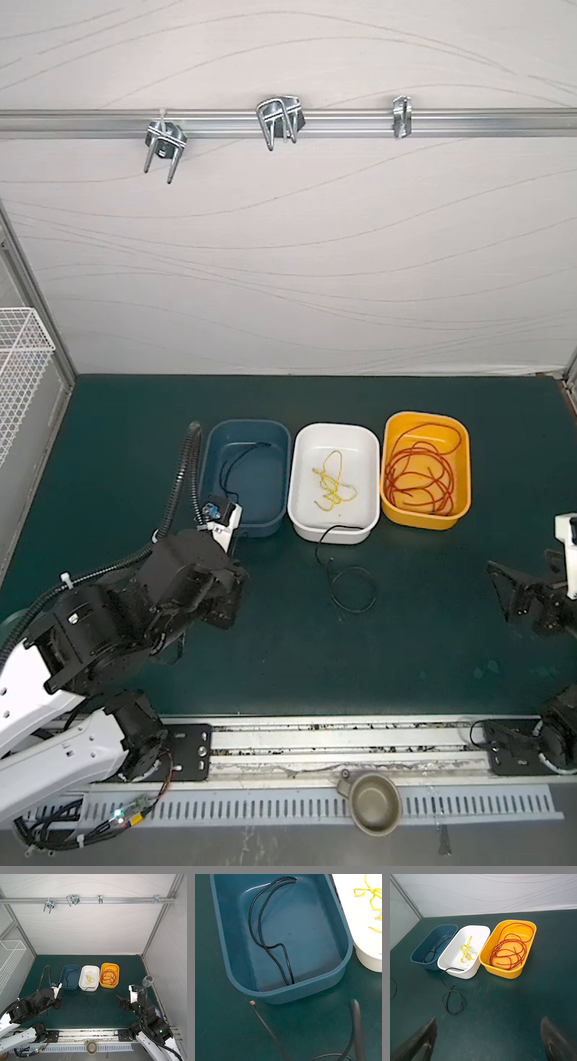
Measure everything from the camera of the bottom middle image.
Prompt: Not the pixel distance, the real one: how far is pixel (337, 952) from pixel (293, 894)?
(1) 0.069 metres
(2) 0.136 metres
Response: 2

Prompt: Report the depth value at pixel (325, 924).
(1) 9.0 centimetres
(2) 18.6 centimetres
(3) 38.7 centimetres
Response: 3

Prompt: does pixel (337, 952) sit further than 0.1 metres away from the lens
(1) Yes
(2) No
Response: 1

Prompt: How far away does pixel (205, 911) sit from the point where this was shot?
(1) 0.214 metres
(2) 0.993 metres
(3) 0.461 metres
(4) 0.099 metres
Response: 3

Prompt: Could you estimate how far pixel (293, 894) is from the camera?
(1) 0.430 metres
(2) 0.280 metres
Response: 1

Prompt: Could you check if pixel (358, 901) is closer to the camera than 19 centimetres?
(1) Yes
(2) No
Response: 2

